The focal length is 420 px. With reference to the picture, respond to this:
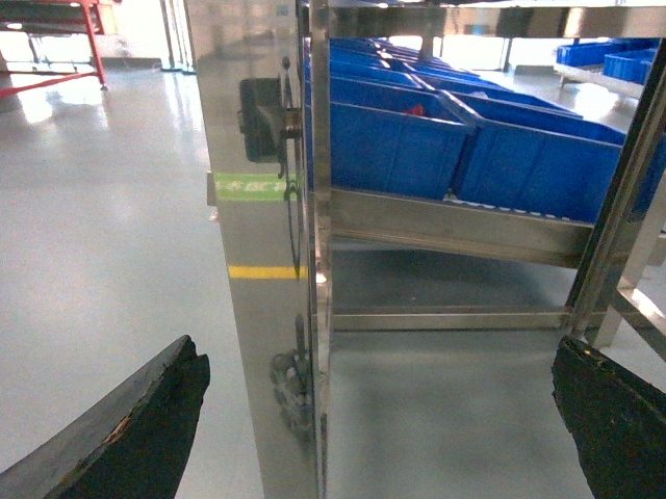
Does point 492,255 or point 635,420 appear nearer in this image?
point 635,420

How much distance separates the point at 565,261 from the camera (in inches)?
35.73

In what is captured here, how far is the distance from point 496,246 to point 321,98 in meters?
0.494

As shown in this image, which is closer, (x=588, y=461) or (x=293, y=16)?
(x=588, y=461)

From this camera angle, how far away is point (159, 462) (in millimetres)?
79

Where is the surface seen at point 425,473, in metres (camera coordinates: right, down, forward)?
(0.137, 0.347, 0.672)

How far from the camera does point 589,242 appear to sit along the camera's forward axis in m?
0.847

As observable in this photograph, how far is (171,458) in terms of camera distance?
0.274 feet

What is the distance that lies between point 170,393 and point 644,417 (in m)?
0.087

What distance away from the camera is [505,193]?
2.916 feet

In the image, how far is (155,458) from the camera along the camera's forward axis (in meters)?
0.078

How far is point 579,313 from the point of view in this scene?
89.9cm

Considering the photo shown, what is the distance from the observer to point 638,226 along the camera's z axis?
0.736 metres

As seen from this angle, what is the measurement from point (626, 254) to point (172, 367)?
88.2 centimetres

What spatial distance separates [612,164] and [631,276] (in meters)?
0.241

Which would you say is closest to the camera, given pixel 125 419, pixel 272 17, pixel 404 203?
pixel 125 419

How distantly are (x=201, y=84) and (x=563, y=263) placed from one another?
0.934m

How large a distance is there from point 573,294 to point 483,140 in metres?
0.397

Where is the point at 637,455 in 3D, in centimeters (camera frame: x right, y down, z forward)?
(5.4, 3.6, 7.5)

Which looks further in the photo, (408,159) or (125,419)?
(408,159)

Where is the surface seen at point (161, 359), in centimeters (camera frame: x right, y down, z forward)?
(-3.6, 2.0, 8.4)

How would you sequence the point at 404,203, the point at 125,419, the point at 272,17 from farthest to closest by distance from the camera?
the point at 404,203
the point at 272,17
the point at 125,419

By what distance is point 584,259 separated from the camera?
0.867 metres
